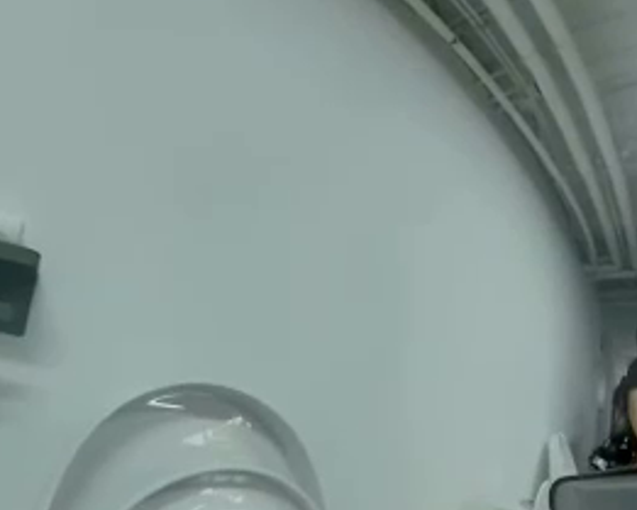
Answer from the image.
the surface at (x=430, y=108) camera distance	1.43 metres.
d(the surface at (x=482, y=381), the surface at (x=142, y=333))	1.20 metres.
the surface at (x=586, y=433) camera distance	2.75 metres.
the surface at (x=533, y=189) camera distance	2.30 metres.
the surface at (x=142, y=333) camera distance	0.51 metres.
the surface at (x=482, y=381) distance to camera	1.27 metres.
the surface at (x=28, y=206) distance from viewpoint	0.45 metres.
